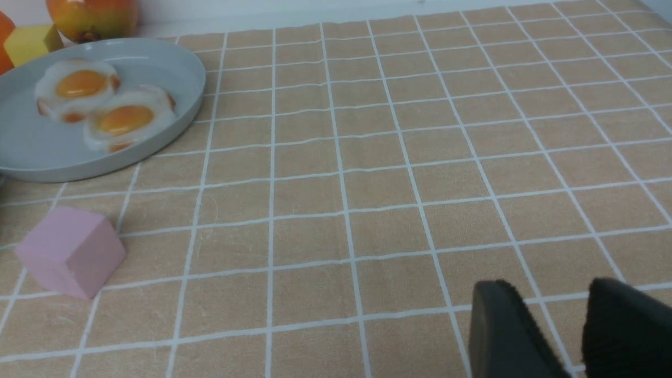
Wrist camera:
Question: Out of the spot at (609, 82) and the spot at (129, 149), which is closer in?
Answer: The spot at (129, 149)

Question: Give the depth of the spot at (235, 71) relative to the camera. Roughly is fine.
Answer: 467 millimeters

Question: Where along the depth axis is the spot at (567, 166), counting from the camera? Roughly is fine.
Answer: 345 millimeters

